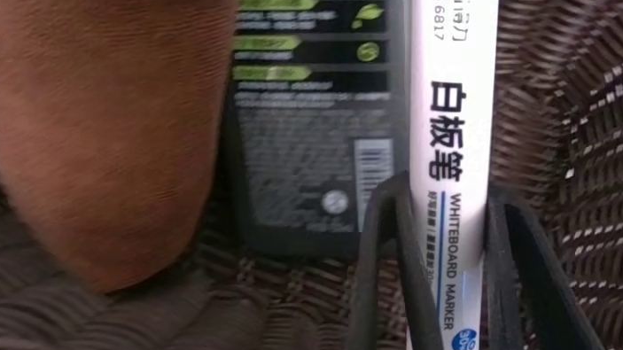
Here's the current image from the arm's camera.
Question: What's the camera depth reading for pixel (135, 283)?
Answer: 187 mm

Question: dist pixel (601, 45) to the dark green pump bottle at pixel (316, 96)?
Answer: 125 mm

Question: From where this photo was taken, how far away is the dark green pump bottle at pixel (316, 96)?
Answer: 177 mm

Question: Seen from the camera, which is farther off, the folded brown towel at pixel (96, 68) or the white marker at pixel (454, 68)?
Answer: the folded brown towel

Question: Need depth of pixel (382, 97) from the camera.
Answer: 175 mm

Question: Which object lies further away from the lens, pixel (601, 45) or pixel (19, 19)?
Answer: pixel (601, 45)

Question: Am I right that pixel (556, 250) is closer to the camera than pixel (464, 146), or not? Reply YES or NO.
Answer: NO

Question: How far off is pixel (478, 199) from whoever took this picture?
Answer: 110 mm

